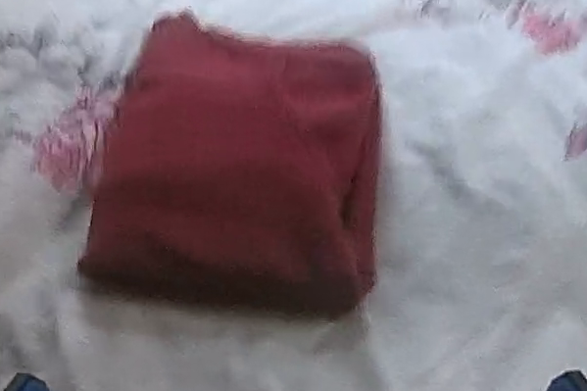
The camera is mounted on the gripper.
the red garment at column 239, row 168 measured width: 23.6 cm
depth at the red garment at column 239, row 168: 48.7 cm
